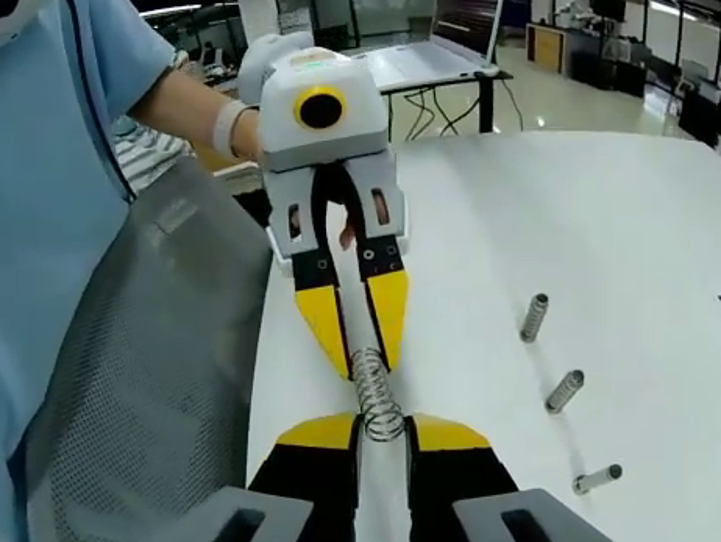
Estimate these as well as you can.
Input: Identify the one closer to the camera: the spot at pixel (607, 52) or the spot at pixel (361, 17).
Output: spot at pixel (607, 52)
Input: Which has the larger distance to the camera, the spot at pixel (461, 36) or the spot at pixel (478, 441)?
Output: spot at pixel (461, 36)
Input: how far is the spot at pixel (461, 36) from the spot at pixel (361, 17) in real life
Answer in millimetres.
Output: 5457
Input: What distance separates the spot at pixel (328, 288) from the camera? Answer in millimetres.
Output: 164
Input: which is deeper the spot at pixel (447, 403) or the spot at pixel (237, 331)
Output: spot at pixel (237, 331)
